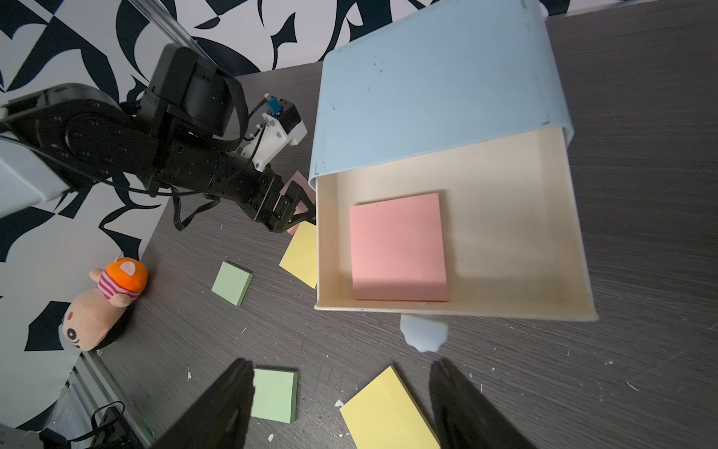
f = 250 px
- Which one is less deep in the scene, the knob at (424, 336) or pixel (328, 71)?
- the knob at (424, 336)
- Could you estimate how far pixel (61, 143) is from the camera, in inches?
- 7.2 in
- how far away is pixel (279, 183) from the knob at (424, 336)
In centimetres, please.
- 24.4 cm
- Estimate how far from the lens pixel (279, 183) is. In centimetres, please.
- 32.6 cm
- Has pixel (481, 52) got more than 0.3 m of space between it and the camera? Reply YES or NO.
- NO
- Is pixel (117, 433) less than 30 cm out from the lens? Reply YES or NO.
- NO
